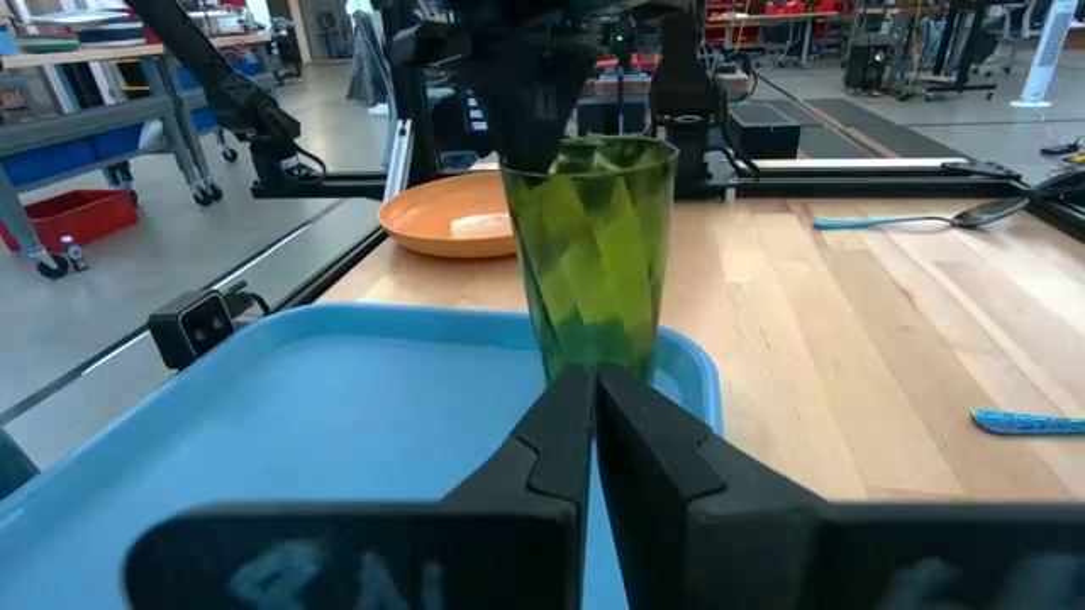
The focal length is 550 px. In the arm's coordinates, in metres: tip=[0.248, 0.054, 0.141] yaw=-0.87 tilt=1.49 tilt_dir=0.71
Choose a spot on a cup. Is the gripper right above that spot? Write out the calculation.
Cup: at (592, 255)
Where the gripper would land: below the image
Error right in the image ≈ 0.012 m
Error up in the image ≈ 0.160 m
Image right, in the arm's axes = (cos(yaw), sin(yaw)) = (cos(-0.87), sin(-0.87)) = (0.645, -0.764)
Image up, in the arm's axes = (-sin(yaw), cos(yaw)) = (0.764, 0.645)
Move = error right × image right + error up × image up = 0.012 × (0.645, -0.764) + 0.160 × (0.764, 0.645) = (0.130, 0.094) m
Target = tip + move = (0.248, 0.054) + (0.130, 0.094) = (0.378, 0.148) m
Length of the move = √(0.130² + 0.094²) = 0.160 m
Lined up (within 0.02 m)? 0.160 ≥ 0.02, so no
